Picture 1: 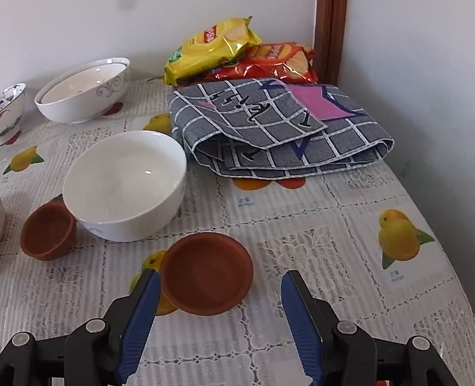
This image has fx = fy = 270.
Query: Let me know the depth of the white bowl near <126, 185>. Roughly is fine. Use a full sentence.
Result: Relative to the camera, the white bowl near <126, 185> sits at a depth of 0.27 m.
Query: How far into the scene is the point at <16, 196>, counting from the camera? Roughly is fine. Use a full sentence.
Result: Looking through the camera, the point at <16, 196> is about 0.29 m away.
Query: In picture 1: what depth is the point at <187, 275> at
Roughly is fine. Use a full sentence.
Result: The point at <187, 275> appears at a camera distance of 0.20 m.
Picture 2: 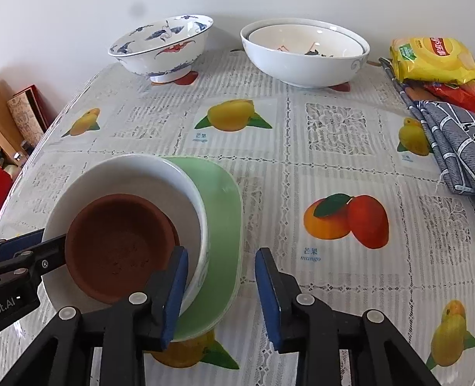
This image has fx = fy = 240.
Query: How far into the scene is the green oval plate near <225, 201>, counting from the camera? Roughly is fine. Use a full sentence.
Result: The green oval plate near <225, 201> has a depth from the camera of 0.17 m.
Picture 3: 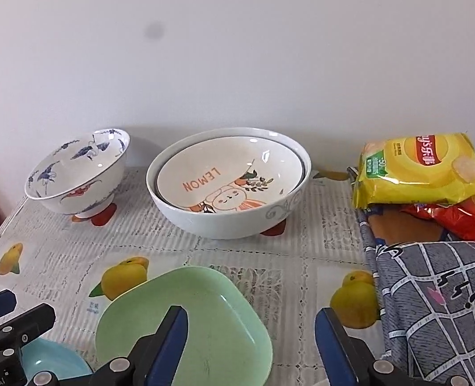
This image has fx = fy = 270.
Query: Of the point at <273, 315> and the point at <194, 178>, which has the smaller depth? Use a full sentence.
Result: In this photo, of the point at <273, 315> and the point at <194, 178>, the one closer to the camera is the point at <273, 315>.
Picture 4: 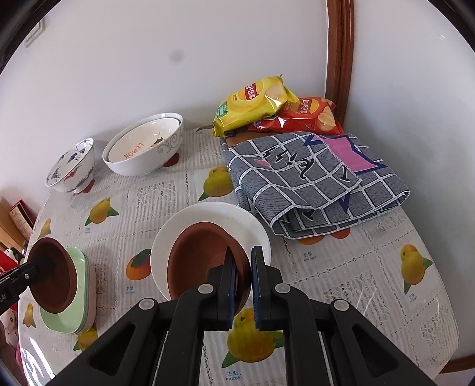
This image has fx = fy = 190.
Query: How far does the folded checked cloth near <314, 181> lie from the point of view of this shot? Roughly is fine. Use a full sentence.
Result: The folded checked cloth near <314, 181> sits 0.26 m from the camera.
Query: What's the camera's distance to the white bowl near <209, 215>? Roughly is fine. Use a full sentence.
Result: The estimated depth of the white bowl near <209, 215> from the camera is 0.22 m.
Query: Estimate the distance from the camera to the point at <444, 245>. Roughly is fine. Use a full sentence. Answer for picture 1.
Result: Along the camera's viewing axis, the point at <444, 245> is 0.34 m out.
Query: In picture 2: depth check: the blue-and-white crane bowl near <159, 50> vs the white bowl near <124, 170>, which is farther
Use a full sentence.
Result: Out of the blue-and-white crane bowl near <159, 50> and the white bowl near <124, 170>, the one further from the camera is the blue-and-white crane bowl.
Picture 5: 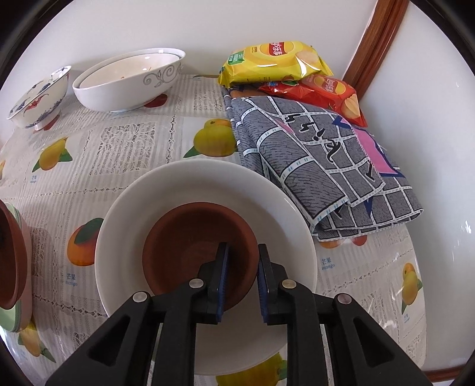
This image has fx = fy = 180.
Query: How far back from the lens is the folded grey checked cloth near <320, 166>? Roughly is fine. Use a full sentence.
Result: The folded grey checked cloth near <320, 166> appears at a camera distance of 0.13 m.
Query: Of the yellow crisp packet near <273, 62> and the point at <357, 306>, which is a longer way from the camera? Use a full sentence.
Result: Of the two, the yellow crisp packet near <273, 62> and the point at <357, 306>, the farther is the yellow crisp packet near <273, 62>.
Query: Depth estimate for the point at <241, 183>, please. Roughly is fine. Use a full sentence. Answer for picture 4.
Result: The z-distance from the camera to the point at <241, 183> is 0.25 m.
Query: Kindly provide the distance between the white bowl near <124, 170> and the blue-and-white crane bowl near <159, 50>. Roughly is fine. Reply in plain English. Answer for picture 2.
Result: Straight-line distance, the white bowl near <124, 170> to the blue-and-white crane bowl near <159, 50>: 0.21 m.
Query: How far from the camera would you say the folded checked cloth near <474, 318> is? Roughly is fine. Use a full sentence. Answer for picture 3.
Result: The folded checked cloth near <474, 318> has a depth from the camera of 0.17 m.
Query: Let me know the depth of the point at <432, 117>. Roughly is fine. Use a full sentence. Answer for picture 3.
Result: The point at <432, 117> appears at a camera distance of 0.35 m.
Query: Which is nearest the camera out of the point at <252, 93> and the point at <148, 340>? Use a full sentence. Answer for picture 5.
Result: Between the point at <252, 93> and the point at <148, 340>, the one closer to the camera is the point at <148, 340>.
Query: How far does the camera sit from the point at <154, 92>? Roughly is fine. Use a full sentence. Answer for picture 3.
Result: The range from the camera to the point at <154, 92> is 0.40 m.
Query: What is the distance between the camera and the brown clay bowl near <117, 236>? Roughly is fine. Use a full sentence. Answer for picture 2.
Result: The brown clay bowl near <117, 236> lies at roughly 0.14 m from the camera.
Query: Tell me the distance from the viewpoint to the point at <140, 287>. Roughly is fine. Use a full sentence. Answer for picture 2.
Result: Seen from the camera, the point at <140, 287> lies at a depth of 0.12 m.
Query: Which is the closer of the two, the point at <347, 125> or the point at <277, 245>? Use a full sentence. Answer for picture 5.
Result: In the depth comparison of the point at <347, 125> and the point at <277, 245>, the closer one is the point at <277, 245>.
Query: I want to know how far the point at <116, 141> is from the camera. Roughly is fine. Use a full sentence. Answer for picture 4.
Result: Measured from the camera, the point at <116, 141> is 0.39 m away.
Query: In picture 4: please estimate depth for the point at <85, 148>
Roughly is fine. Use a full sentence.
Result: From where the picture was taken, the point at <85, 148> is about 0.41 m away.
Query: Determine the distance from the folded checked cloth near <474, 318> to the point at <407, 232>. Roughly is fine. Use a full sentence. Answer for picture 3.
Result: From the folded checked cloth near <474, 318> to the point at <407, 232> it is 0.14 m.
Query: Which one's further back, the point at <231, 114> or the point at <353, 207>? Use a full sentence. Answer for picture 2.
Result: In terms of distance to the camera, between the point at <231, 114> and the point at <353, 207> the larger belongs to the point at <231, 114>.
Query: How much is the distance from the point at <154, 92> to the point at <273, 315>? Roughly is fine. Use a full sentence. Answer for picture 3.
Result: The distance separating the point at <154, 92> and the point at <273, 315> is roughly 0.36 m.
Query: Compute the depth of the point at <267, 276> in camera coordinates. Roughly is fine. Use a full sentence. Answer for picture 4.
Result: The photo places the point at <267, 276> at a depth of 0.09 m.
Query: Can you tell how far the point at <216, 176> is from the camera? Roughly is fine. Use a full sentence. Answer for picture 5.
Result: The distance between the lens and the point at <216, 176> is 0.12 m.
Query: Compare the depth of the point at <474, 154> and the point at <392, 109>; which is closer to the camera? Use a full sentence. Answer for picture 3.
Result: Of the point at <474, 154> and the point at <392, 109>, the shallower in depth is the point at <474, 154>.
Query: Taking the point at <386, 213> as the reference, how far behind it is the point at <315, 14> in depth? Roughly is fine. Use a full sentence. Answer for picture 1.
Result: Relative to the camera, the point at <315, 14> is deeper than the point at <386, 213> by 0.25 m.
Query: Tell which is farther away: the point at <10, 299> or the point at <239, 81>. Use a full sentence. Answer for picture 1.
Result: Looking at the point at <10, 299> and the point at <239, 81>, the one further back is the point at <239, 81>.
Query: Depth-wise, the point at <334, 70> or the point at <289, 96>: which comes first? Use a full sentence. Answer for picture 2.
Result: Of the point at <334, 70> and the point at <289, 96>, the lower depth value goes to the point at <334, 70>.
